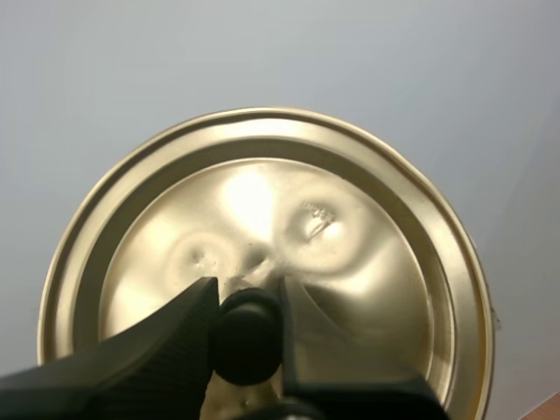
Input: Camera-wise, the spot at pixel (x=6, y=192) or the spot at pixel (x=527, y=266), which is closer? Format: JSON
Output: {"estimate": "spot at pixel (x=6, y=192)"}
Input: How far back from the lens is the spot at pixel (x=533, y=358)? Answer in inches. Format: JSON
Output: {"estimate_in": 19.8}
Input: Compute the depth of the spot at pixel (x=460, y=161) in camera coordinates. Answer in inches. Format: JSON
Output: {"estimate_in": 15.7}
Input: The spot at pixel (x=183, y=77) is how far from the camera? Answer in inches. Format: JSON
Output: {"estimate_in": 14.4}
